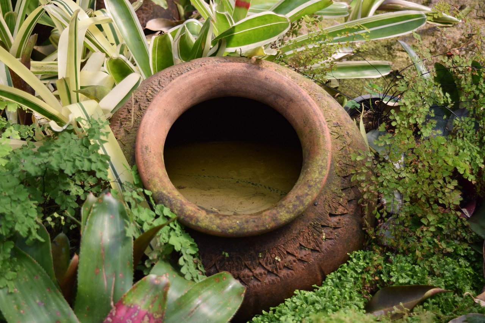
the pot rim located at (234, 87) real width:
236 mm
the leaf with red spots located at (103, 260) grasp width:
58 mm
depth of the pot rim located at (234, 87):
770 mm
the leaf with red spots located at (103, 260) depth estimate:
648 mm
